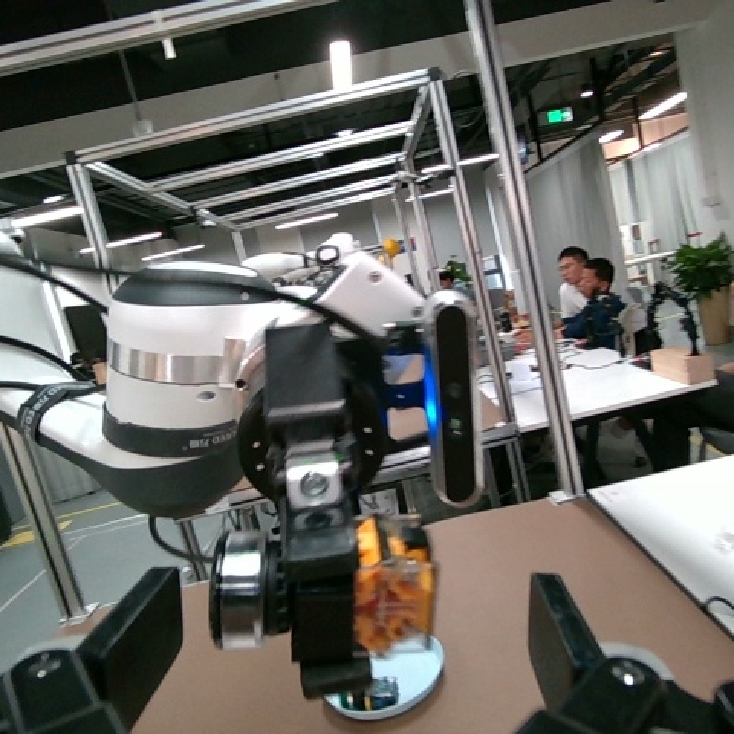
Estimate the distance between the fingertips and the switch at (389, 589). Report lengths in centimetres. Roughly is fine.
Roughly 10 centimetres.

